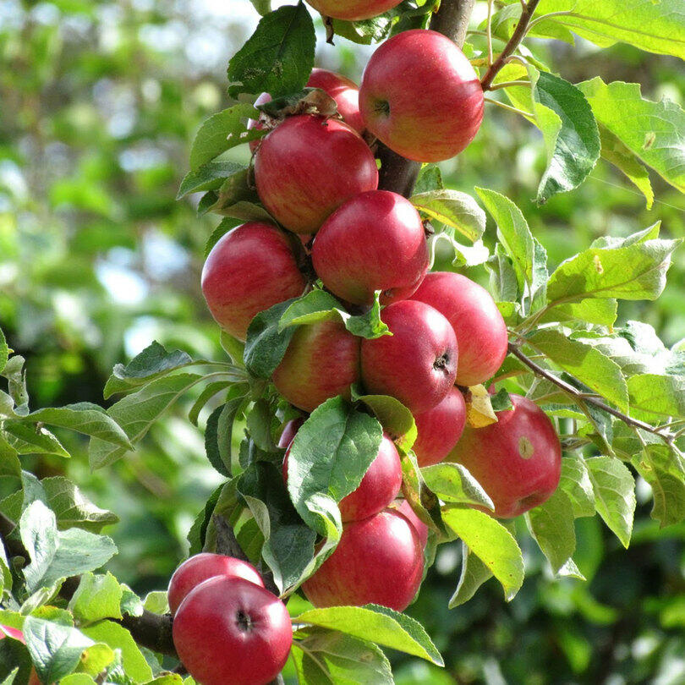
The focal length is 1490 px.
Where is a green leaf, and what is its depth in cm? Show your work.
Location: (376, 627)
Edges: (300, 614), (439, 653)
Apparent span = sqrt((439 - 300)^2 + (653 - 614)^2) = 144 px
Actual span: about 7.1 cm
Depth = focal length * actual span / apparent span = 1490 * 7.1 / 144 = 73.5 cm
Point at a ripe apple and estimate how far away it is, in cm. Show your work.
Location: (422, 96)
Edges: (393, 37), (449, 157)
Apparent span = sqrt((449 - 393)^2 + (157 - 37)^2) = 132 px
Actual span: about 7.1 cm
Depth = focal length * actual span / apparent span = 1490 * 7.1 / 132 = 80.1 cm
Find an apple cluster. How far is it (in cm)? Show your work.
Location: (409, 296)
Edges: (337, 4), (409, 600)
Apparent span = sqrt((409 - 337)^2 + (600 - 4)^2) = 600 px
Actual span: about 32.7 cm
Depth = focal length * actual span / apparent span = 1490 * 32.7 / 600 = 81.2 cm
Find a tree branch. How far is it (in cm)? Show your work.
Location: (587, 398)
Edges: (509, 351), (671, 442)
Apparent span = sqrt((671 - 509)^2 + (442 - 351)^2) = 186 px
Actual span: about 11.0 cm
Depth = focal length * actual span / apparent span = 1490 * 11.0 / 186 = 88.1 cm
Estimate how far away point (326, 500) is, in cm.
73.0
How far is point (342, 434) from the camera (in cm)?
76.0
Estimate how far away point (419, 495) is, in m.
0.809
